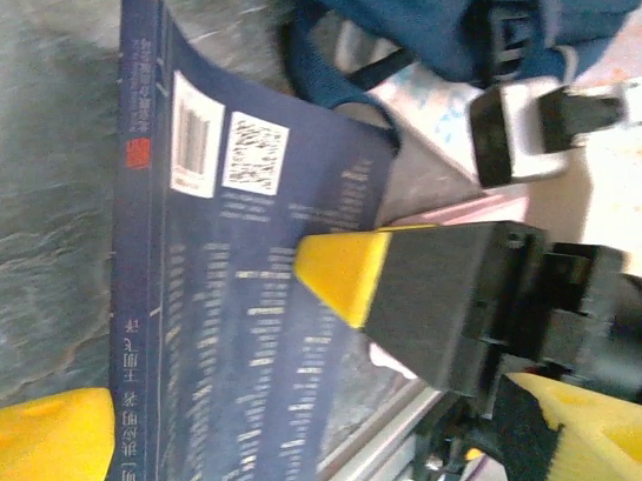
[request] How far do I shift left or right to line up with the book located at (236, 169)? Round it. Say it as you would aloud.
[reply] Left: two centimetres.
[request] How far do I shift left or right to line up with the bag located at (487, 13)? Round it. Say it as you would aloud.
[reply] Right: seven centimetres.
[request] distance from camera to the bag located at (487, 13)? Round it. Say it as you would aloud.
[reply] Eighteen centimetres.
